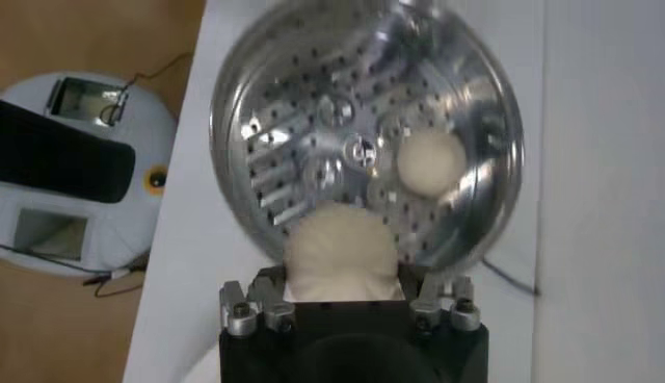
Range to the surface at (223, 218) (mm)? The surface at (223, 218) sits about 498 millimetres away.
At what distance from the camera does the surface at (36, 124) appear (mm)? I'd say 736 millimetres.
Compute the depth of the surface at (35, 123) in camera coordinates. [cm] It's 73.4 centimetres away.
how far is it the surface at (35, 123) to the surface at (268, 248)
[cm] Around 76.6 centimetres, point to point.
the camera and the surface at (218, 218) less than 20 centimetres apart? no
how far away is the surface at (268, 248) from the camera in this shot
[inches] Around 11.5 inches.
